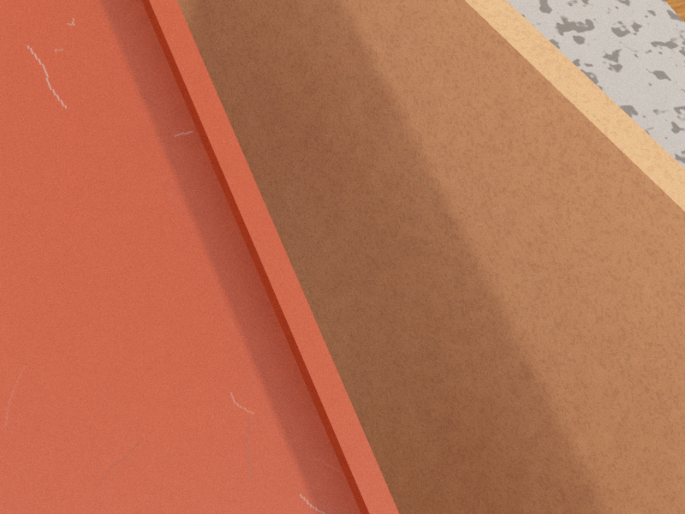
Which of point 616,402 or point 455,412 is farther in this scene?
point 455,412

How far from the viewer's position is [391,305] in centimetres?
26.7

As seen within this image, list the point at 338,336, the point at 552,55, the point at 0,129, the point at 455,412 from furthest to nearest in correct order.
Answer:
1. the point at 338,336
2. the point at 455,412
3. the point at 552,55
4. the point at 0,129

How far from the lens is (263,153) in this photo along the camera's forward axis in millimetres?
284

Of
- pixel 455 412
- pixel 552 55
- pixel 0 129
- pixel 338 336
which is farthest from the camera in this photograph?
pixel 338 336

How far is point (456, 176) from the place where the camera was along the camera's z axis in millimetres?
235

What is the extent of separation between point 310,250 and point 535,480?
0.068 meters

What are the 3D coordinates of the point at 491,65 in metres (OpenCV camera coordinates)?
(0.023, -0.030, 0.218)

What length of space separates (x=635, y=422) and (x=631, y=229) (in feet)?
0.113

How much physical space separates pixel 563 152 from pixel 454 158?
2.7cm

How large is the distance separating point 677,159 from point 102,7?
379 mm

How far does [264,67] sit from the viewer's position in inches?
10.70

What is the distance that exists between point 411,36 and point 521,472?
0.082m

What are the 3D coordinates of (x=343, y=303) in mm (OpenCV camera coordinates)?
(0, 9, 281)

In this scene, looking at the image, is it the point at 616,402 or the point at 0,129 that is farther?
the point at 616,402

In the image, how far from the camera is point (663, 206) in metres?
0.199

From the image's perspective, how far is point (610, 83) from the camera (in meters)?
0.559

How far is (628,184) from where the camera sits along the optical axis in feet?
0.666

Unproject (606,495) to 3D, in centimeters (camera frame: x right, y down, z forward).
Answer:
(4.5, 4.0, 23.5)

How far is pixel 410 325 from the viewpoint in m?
0.264

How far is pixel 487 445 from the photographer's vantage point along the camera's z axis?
0.846 ft

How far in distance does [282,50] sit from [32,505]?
0.378ft
